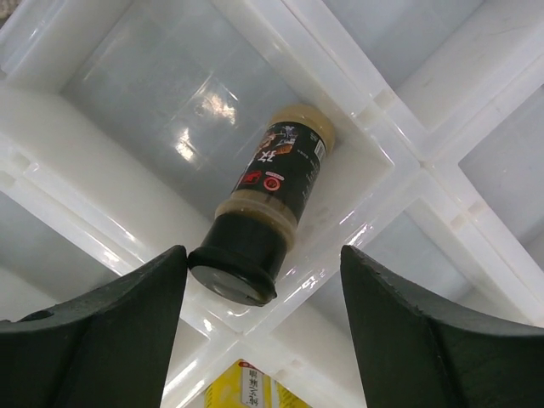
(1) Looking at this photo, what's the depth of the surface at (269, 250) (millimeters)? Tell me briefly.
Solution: The distance from the camera to the surface at (269, 250) is 137 mm.
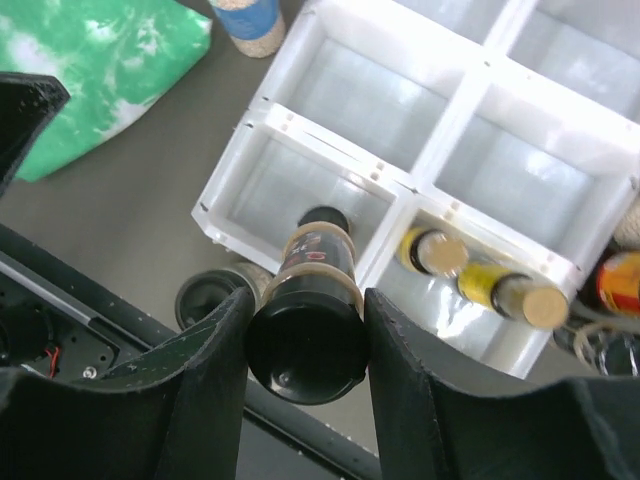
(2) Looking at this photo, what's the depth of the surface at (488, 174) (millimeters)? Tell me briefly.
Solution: The distance from the camera to the surface at (488, 174) is 395 mm.
